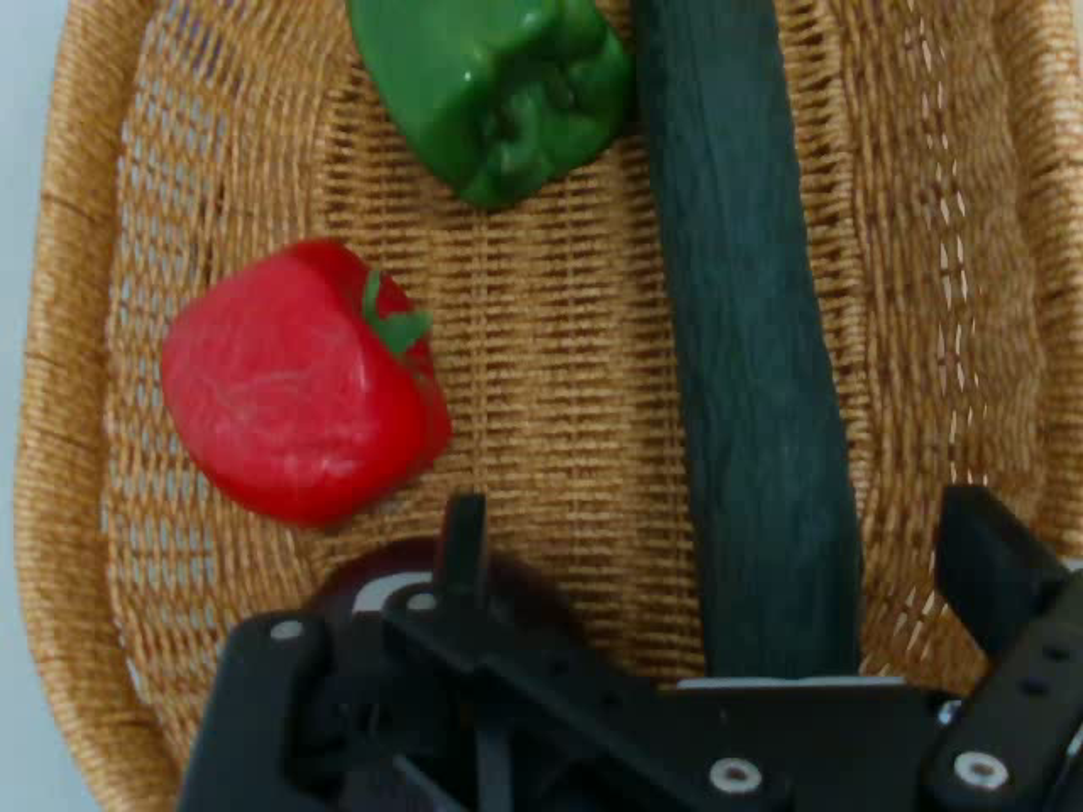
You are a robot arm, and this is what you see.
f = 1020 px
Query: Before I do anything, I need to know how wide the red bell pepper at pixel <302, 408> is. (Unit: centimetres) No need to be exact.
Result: 8 cm.
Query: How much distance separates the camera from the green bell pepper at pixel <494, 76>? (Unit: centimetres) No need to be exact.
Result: 27 cm.
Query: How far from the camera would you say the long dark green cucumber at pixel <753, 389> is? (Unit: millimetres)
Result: 222 mm.
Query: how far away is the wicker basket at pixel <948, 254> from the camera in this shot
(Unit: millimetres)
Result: 258 mm.
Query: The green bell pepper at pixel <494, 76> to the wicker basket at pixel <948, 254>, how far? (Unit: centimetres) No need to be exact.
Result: 12 cm.
